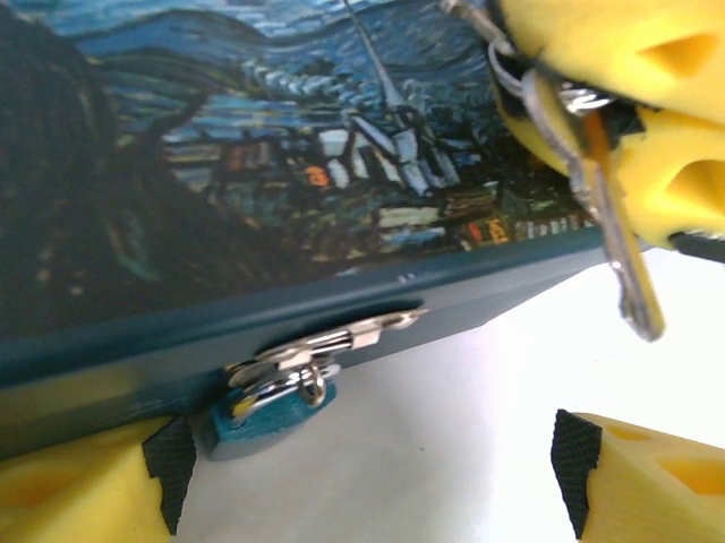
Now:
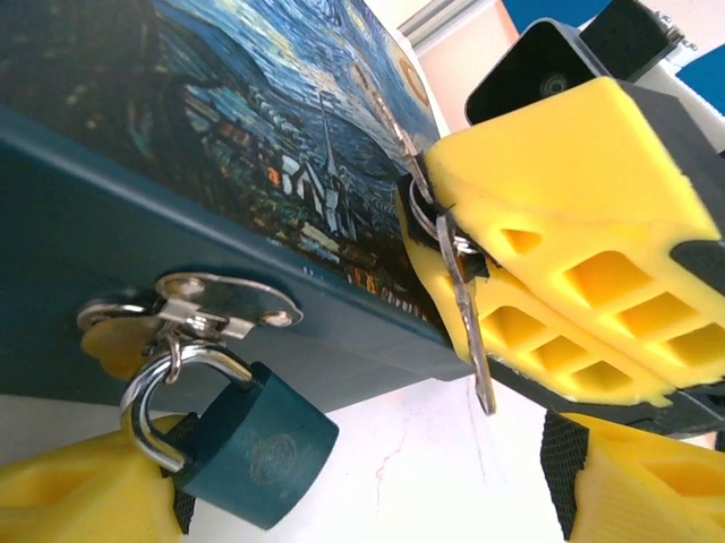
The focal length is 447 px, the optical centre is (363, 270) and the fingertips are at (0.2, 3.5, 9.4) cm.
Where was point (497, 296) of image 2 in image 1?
[673, 153]
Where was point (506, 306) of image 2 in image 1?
[693, 161]
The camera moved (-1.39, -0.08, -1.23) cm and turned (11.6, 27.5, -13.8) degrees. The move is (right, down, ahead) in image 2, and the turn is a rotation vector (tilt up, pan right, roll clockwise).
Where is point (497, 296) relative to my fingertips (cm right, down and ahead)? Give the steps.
In image 1: (673, 153)
Lens distortion: small
With the camera's turn undone = (673, 153) rotated by (-11.6, -27.5, 13.8) degrees = (423, 298)
Shift in x = 423 - 497 = -74 px
Pixels from centre = 423 - 363 = 60 px
Depth = (focal length * move right - pixels from centre * move ahead) / shift = (447 * (-1.39) - 60 * (-1.23)) / (-74) = (-621.33 - (-73.8)) / (-74) = -547.53 / (-74) = 7.4 cm
Right of the camera = (x - centre x) * depth / focal length = (497 - 363) * 7.4 / 447 = 2.2 cm
Down from the camera = (y - centre y) * depth / focal length = (296 - 270) * 7.4 / 447 = 0.4 cm
From the fingertips = (right, down, depth) - fingertips = (2.2, 0.4, 7.4) - (0.2, 3.5, 9.4) = (2.0, -3.1, -2.0) cm
Is that point where the fingertips would close? no
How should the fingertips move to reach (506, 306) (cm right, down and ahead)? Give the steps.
In image 1: (693, 161)
Lens distortion: small
With the camera's turn undone = (693, 161) rotated by (-11.6, -27.5, 13.8) degrees = (435, 308)
Shift in x = 435 - 506 = -71 px
Pixels from centre = 435 - 363 = 72 px
Depth = (focal length * move right - pixels from centre * move ahead) / shift = (447 * (-1.39) - 72 * (-1.23)) / (-71) = (-621.33 - (-88.56)) / (-71) = -532.77 / (-71) = 7.5 cm
Right of the camera = (x - centre x) * depth / focal length = (506 - 363) * 7.5 / 447 = 2.4 cm
Down from the camera = (y - centre y) * depth / focal length = (306 - 270) * 7.5 / 447 = 0.6 cm
From the fingertips = (right, down, depth) - fingertips = (2.4, 0.6, 7.5) - (0.2, 3.5, 9.4) = (2.2, -2.9, -1.9) cm
Is that point where the fingertips would close? no
